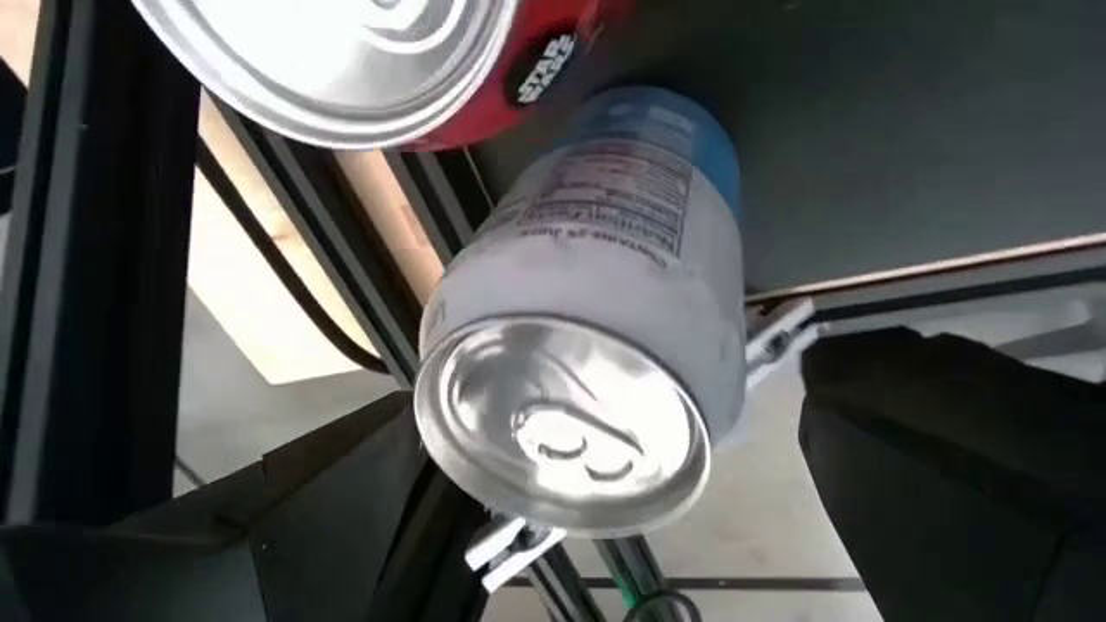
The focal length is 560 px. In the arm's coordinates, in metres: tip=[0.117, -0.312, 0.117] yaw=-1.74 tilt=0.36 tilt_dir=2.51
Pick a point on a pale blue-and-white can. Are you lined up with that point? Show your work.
Pale blue-and-white can: pixel (595, 329)
Where the gripper would land: (609, 414)
Error right in the image ≈ -0.003 m
Error up in the image ≈ 0.025 m
Image right, in the arm's axes = (cos(yaw), sin(yaw)) = (cos(-1.74), sin(-1.74)) = (-0.168, -0.986)
Image up, in the arm's axes = (-sin(yaw), cos(yaw)) = (0.986, -0.168)
Move = error right × image right + error up × image up = -0.003 × (-0.168, -0.986) + 0.025 × (0.986, -0.168) = (0.025, -0.001) m
New position = tip + move = (0.117, -0.312) + (0.025, -0.001) = (0.142, -0.313) m
Distance to move = √(0.025² + (-0.001)²) = 0.025 m
Lined up (within 0.02 m)? 0.025 ≥ 0.02, so no
